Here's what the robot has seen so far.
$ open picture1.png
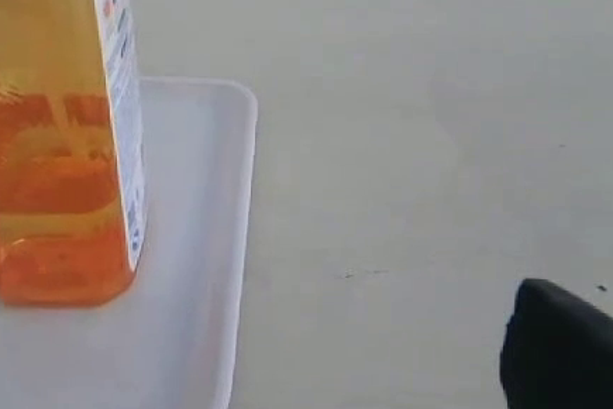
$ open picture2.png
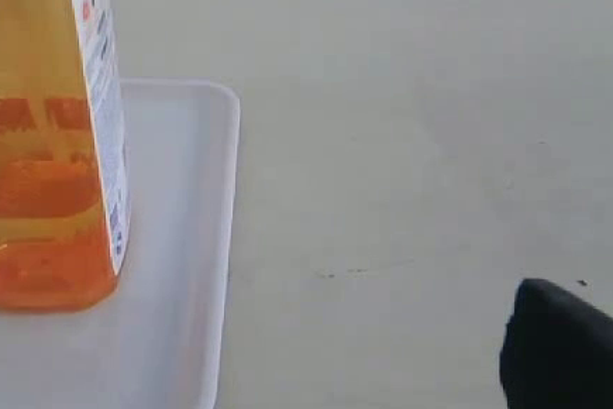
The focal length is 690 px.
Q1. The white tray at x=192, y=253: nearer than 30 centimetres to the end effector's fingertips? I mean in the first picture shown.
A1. yes

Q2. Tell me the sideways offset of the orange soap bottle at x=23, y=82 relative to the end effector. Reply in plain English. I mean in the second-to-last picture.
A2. Looks like 7.4 centimetres left.

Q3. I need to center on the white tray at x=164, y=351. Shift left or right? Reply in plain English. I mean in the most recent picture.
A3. Left.

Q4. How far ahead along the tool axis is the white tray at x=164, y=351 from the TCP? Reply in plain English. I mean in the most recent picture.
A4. The white tray at x=164, y=351: 15.5 centimetres.

